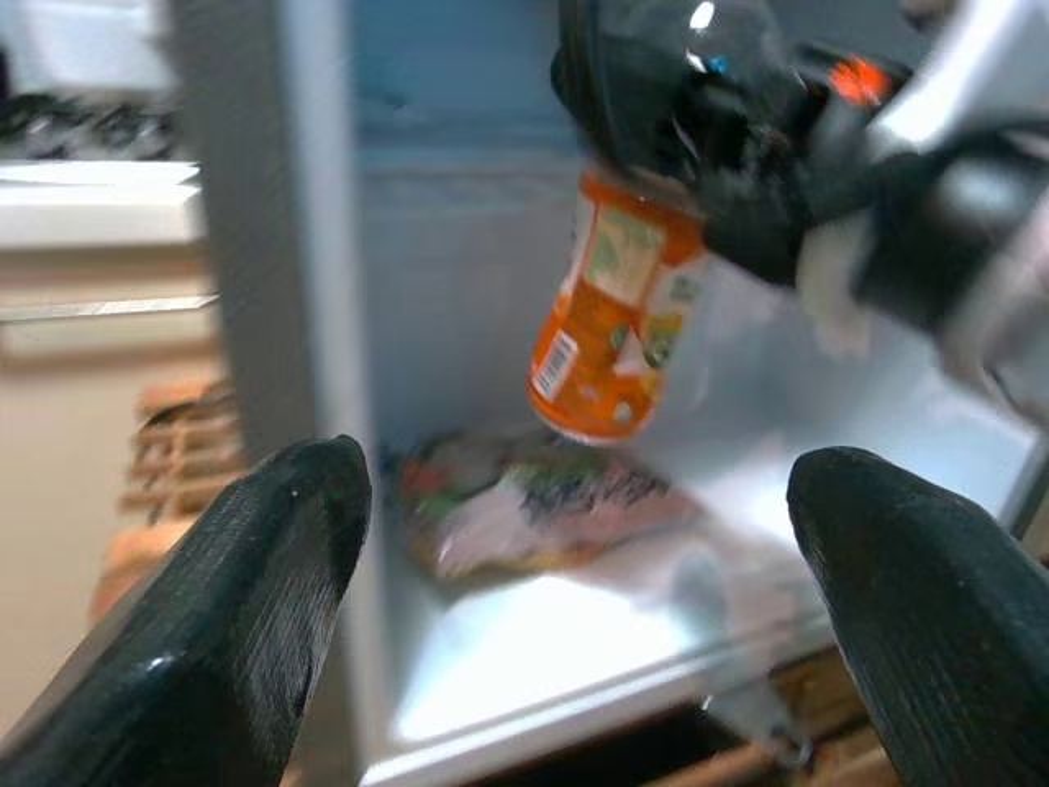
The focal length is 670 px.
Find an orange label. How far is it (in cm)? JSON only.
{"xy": [617, 312], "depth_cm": 24.3}
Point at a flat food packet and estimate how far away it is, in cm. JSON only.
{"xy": [526, 502], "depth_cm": 33.1}
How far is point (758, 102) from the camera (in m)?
0.163
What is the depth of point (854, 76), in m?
0.151
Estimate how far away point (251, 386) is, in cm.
16.7
